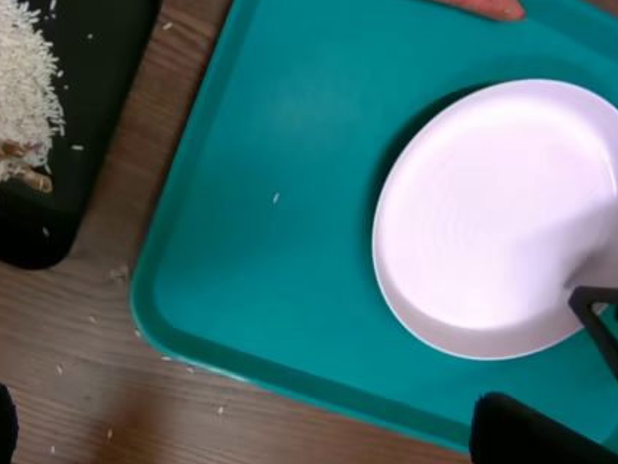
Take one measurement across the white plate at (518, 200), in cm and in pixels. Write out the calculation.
Real span ≈ 19.1 cm
Edge pixels: (405, 327), (616, 109)
Apparent span = √((616 - 405)² + (327 - 109)²) = 303 px
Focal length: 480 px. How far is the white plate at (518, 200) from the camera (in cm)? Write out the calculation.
Distance = focal length · real span / apparent span = 480 · 19.1 / 303 = 30.3 cm
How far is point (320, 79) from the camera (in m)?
0.296
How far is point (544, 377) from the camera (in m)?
0.365
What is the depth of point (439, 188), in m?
0.314
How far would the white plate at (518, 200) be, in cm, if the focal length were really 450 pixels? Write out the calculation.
Distance = focal length · real span / apparent span = 450 · 19.1 / 303 = 28.4 cm
